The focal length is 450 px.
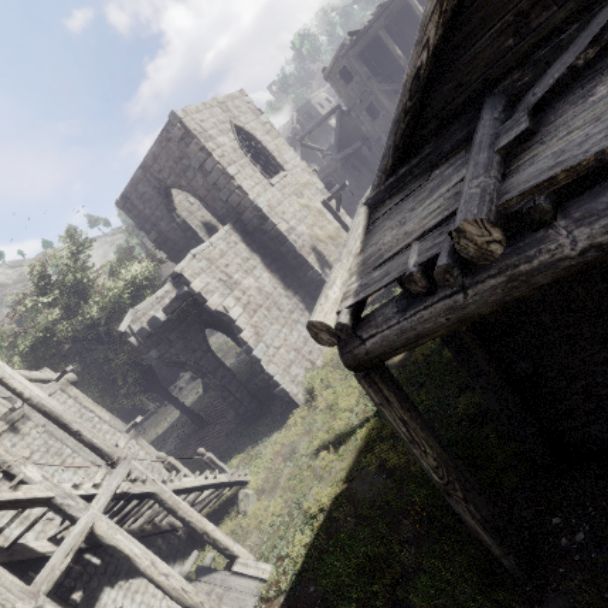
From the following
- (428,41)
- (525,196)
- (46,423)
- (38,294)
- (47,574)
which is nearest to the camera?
(525,196)

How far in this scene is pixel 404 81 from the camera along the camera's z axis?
5.51 m

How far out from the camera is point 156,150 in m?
20.2

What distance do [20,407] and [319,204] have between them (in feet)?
51.6

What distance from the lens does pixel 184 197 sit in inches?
1003

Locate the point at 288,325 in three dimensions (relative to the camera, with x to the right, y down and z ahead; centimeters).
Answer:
(-63, 96, 1919)

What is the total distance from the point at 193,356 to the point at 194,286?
12.6 ft

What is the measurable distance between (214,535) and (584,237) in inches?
440

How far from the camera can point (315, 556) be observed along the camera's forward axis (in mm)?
9741

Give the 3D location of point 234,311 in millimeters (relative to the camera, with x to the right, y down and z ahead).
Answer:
(-2610, 327, 17324)

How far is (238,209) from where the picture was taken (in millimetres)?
20144

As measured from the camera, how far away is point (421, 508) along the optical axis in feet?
28.7

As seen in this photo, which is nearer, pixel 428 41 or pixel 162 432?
pixel 428 41

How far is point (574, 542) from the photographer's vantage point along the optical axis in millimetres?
6013

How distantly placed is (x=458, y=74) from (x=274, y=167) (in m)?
18.3

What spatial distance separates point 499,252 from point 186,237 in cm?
1972

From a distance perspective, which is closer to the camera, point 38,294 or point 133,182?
point 38,294

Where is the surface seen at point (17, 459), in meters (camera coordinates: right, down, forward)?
(-5.39, 2.96, 8.43)

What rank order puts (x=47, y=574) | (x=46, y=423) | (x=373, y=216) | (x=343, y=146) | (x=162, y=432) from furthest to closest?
(x=343, y=146) → (x=162, y=432) → (x=46, y=423) → (x=47, y=574) → (x=373, y=216)

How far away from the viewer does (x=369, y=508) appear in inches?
381

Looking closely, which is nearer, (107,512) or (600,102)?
(600,102)

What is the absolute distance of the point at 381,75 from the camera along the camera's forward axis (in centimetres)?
3210

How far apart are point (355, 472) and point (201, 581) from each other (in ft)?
16.3
